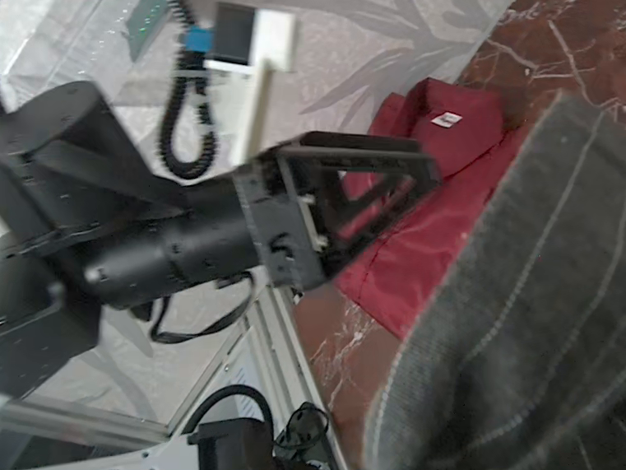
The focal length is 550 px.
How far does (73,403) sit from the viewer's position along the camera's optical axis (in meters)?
0.858

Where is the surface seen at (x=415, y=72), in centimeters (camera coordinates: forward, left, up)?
(74.6, -14.4, 21.4)

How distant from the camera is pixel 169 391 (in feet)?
2.947

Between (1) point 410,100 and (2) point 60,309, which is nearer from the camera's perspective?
(2) point 60,309

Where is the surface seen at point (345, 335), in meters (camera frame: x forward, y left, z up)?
(0.669, -0.043, -0.108)

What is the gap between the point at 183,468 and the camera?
50.4 centimetres

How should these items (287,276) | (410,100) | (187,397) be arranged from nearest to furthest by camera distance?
(287,276) → (410,100) → (187,397)

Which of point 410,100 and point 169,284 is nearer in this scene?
point 169,284

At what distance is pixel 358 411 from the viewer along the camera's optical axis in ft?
1.989

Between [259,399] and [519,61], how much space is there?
17.76 inches

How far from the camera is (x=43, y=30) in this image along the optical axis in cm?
60.4

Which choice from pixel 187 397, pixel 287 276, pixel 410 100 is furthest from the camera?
pixel 187 397

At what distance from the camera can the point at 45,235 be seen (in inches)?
12.69

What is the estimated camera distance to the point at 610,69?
1.624ft

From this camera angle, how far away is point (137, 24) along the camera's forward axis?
21.98 inches

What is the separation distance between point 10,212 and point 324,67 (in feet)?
1.565

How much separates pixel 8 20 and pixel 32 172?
392 mm

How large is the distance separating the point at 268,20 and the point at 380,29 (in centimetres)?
44.1

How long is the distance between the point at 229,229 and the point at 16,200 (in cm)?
10.6

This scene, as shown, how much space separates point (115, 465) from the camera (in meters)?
0.503

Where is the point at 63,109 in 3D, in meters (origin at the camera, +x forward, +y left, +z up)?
(0.297, 0.124, 0.062)

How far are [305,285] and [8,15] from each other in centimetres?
48.6
